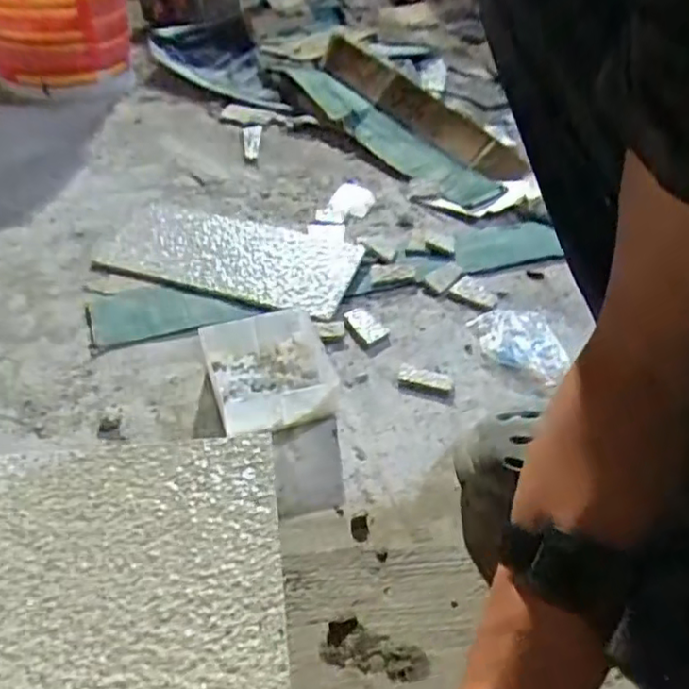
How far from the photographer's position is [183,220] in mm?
805

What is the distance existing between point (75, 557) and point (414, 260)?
1.696 feet

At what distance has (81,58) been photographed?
118.9 centimetres

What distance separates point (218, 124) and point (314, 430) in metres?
0.671

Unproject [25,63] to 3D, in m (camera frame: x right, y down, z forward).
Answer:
(-0.569, -0.502, 1.142)

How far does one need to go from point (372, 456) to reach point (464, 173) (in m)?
0.517

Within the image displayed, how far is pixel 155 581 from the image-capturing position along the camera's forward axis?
374mm

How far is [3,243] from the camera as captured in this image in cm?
80.8

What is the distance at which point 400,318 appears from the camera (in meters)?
0.705

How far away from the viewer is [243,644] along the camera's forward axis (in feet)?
1.145

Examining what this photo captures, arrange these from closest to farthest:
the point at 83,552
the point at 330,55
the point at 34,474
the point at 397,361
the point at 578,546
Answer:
1. the point at 578,546
2. the point at 83,552
3. the point at 34,474
4. the point at 397,361
5. the point at 330,55

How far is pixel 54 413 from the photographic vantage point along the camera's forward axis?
0.585m

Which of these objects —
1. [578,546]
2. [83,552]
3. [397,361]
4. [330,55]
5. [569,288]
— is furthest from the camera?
[330,55]

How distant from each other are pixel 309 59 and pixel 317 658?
1.059 meters

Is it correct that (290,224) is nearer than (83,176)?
Yes

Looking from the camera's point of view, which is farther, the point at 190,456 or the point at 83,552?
the point at 190,456

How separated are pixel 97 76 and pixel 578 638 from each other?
1150 millimetres

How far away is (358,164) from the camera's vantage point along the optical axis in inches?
37.86

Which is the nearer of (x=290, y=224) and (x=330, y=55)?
(x=290, y=224)

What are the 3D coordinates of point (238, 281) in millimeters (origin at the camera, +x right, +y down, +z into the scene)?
(-121, -71, 726)

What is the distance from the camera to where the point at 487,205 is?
873mm

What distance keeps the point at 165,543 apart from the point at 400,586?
185 mm

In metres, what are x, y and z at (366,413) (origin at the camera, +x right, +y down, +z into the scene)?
(0.021, 0.066, 0.609)
